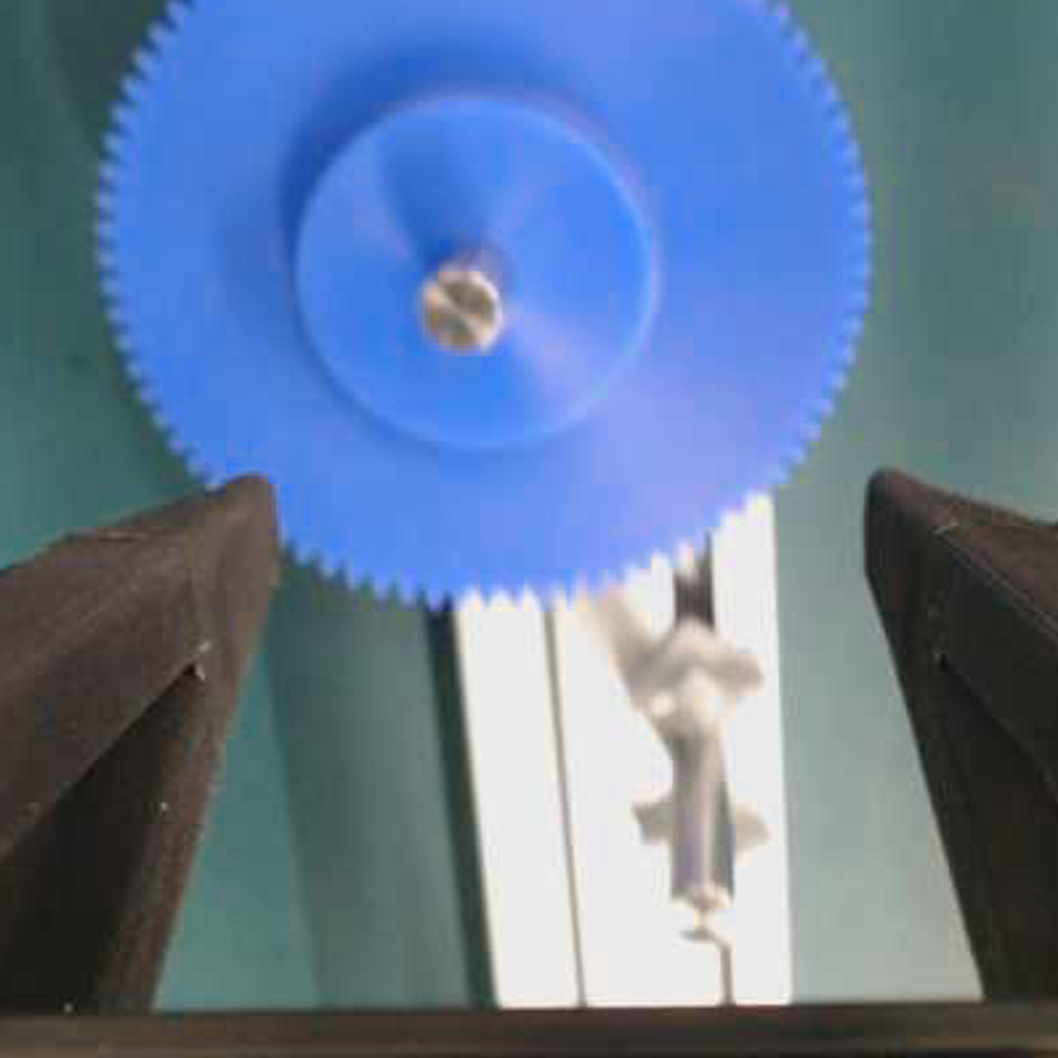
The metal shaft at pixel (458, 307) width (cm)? 1 centimetre
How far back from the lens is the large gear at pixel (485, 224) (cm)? 25 centimetres
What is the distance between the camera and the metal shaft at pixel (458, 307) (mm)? 235 millimetres
